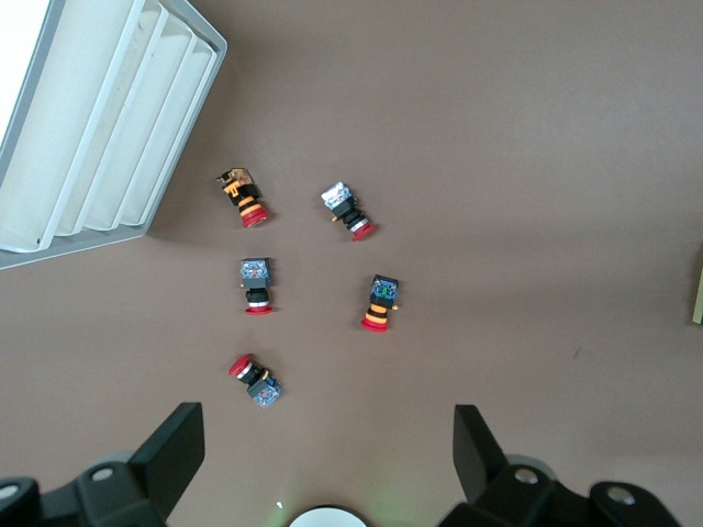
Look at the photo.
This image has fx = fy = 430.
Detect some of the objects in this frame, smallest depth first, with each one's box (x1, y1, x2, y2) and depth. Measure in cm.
- small toy figure: [216, 168, 268, 227], 55.6 cm
- small toy figure: [321, 181, 376, 242], 56.4 cm
- small toy figure: [361, 274, 399, 333], 58.1 cm
- small toy figure: [241, 258, 274, 316], 58.4 cm
- small toy figure: [228, 355, 281, 407], 61.7 cm

